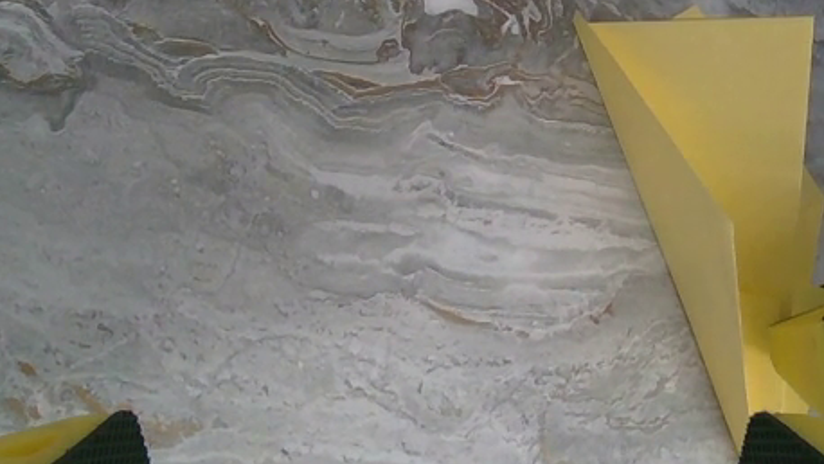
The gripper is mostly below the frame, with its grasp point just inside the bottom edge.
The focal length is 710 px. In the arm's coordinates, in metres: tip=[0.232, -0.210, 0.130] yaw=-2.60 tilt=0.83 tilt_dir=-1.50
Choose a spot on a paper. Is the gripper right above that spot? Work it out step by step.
Paper: at (706, 98)
Where the gripper would land: (251, 416)
Gap right in the image ≈ 0.161 m
Gap up in the image ≈ 0.116 m
Image right, in the arm's axes = (cos(yaw), sin(yaw)) = (cos(-2.60), sin(-2.60)) = (-0.857, -0.516)
Image up, in the arm's axes = (-sin(yaw), cos(yaw)) = (0.516, -0.857)
Move = gap right × image right + gap up × image up = 0.161 × (-0.857, -0.516) + 0.116 × (0.516, -0.857) = (-0.078, -0.182) m
New position = tip + move = (0.232, -0.210) + (-0.078, -0.182) = (0.154, -0.392) m
Distance to move = √((-0.078)² + (-0.182)²) = 0.198 m
Lined up (within 0.02 m)? 0.198 ≥ 0.02, so no
